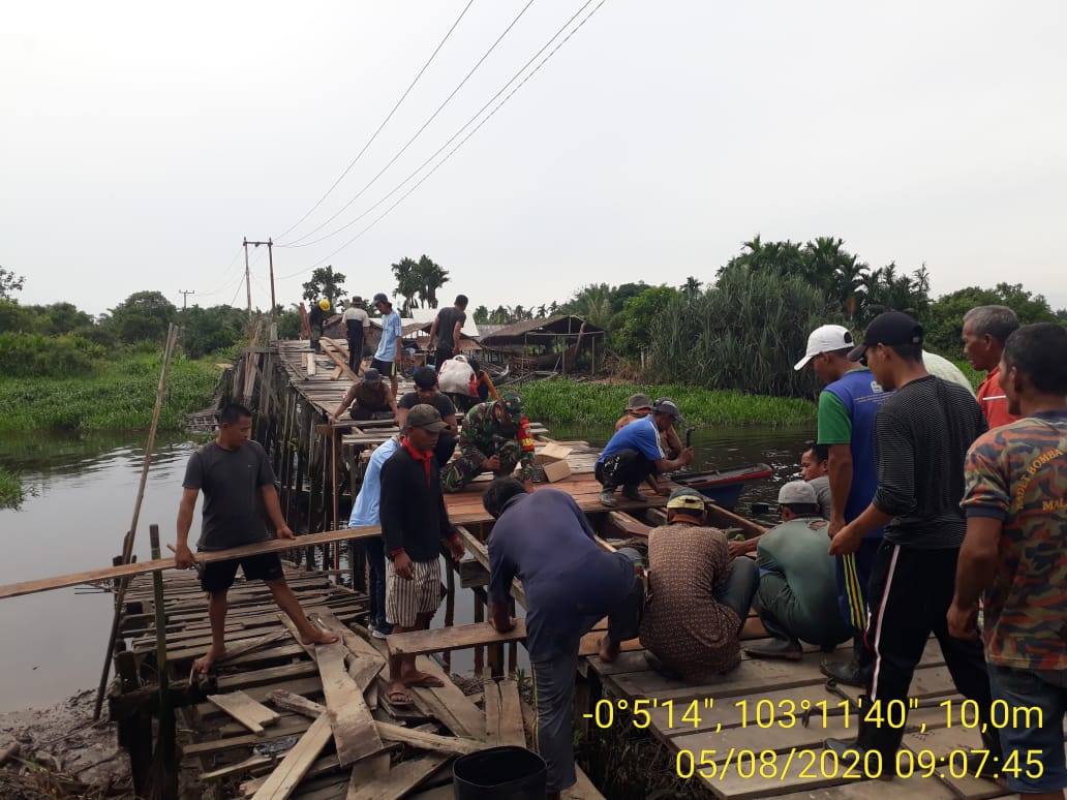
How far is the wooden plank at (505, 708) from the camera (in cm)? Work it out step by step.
Edges: (502, 679), (507, 745)
Real size ≈ 36.2 cm
Size in the image = sqrt((507 - 502)^2 + (745 - 679)^2) = 66 px
Focal length ≈ 740 px
Distance from the camera = focal length * real size / size in the image = 740 * 36.2 / 66 = 405.9 cm
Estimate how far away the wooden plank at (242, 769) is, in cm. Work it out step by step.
Edges: (198, 777), (277, 758)
Real size ≈ 42.7 cm
Size in the image = sqrt((277 - 198)^2 + (777 - 758)^2) = 81 px
Distance from the camera = focal length * real size / size in the image = 740 * 42.7 / 81 = 390.1 cm
